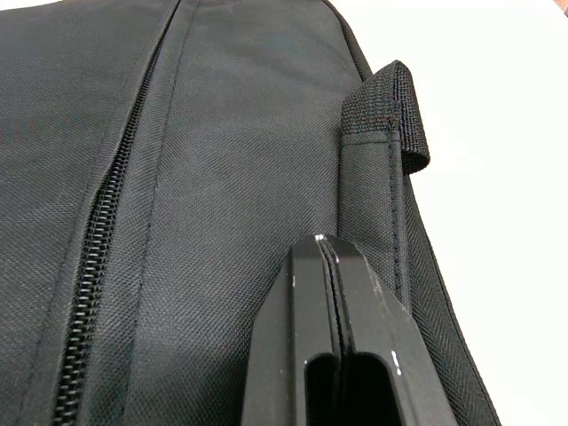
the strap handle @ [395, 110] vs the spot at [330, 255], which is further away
strap handle @ [395, 110]
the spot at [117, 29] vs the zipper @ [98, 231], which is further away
spot at [117, 29]
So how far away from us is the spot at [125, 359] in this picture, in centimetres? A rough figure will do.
7
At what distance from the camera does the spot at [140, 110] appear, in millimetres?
120
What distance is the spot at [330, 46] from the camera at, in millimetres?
172
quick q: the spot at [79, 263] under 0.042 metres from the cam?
no
